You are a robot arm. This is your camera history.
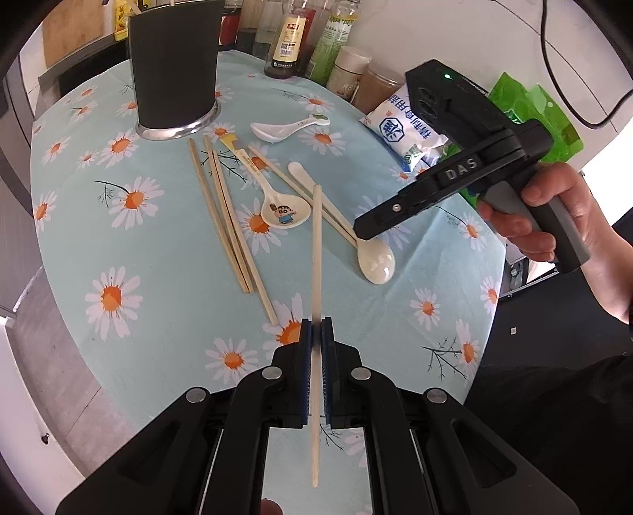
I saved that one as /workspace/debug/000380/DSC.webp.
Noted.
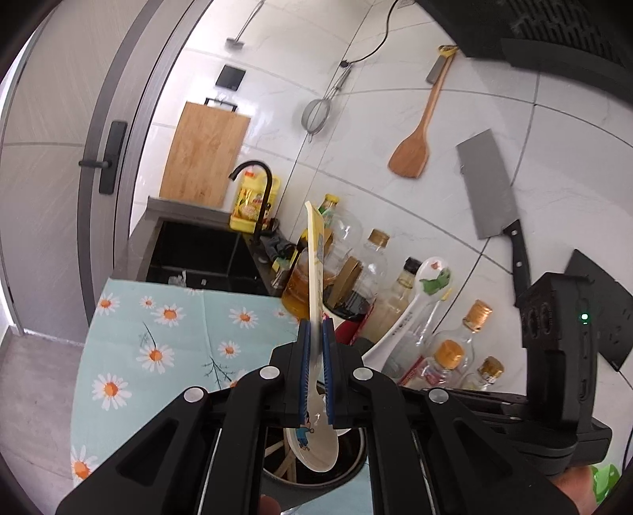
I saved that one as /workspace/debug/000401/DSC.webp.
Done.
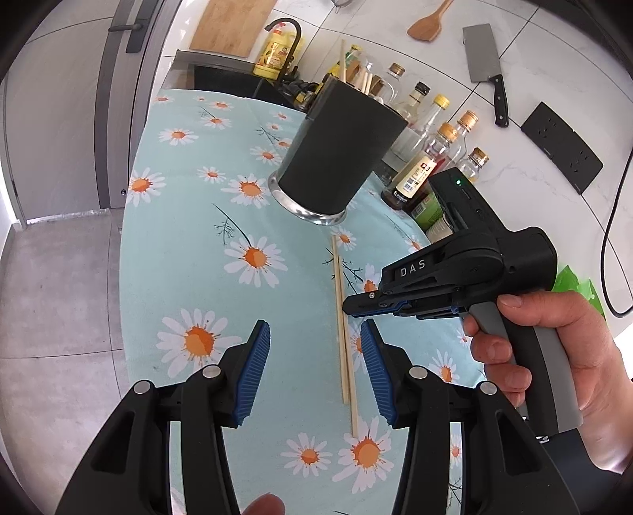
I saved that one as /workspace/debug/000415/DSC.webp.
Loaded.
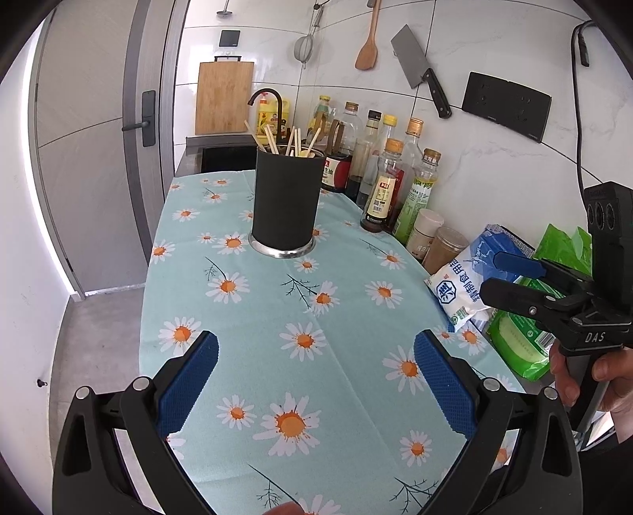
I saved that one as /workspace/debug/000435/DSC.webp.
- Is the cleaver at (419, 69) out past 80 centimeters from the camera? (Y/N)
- N
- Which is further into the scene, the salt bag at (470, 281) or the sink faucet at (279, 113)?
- the sink faucet
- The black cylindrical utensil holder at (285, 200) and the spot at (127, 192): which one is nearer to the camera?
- the black cylindrical utensil holder at (285, 200)
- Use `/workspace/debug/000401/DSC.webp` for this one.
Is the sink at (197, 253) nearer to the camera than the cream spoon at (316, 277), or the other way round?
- the cream spoon
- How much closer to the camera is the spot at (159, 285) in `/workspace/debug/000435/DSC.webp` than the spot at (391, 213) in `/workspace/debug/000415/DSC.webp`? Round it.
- 14 centimeters
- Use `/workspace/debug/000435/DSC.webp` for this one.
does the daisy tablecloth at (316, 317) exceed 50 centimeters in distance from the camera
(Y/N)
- N
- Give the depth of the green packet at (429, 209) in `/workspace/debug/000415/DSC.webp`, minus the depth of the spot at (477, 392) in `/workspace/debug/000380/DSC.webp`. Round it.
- 22 centimeters
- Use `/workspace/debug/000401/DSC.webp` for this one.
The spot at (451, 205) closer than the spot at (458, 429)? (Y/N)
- N
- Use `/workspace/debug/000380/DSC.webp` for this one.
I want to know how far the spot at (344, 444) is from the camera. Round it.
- about 16 centimeters
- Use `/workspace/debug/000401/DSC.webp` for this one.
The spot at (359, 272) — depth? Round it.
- about 43 centimeters
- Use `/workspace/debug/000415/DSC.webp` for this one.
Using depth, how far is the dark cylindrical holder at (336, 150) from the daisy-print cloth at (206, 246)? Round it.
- about 16 centimeters
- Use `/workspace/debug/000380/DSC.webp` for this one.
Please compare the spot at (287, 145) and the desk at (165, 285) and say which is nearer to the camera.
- the desk at (165, 285)
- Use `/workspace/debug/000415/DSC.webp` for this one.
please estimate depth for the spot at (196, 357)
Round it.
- about 15 centimeters
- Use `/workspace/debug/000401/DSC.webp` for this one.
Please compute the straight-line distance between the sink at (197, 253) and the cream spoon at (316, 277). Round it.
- about 84 centimeters
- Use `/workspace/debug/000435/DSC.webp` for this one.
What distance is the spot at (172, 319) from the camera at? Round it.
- about 26 centimeters
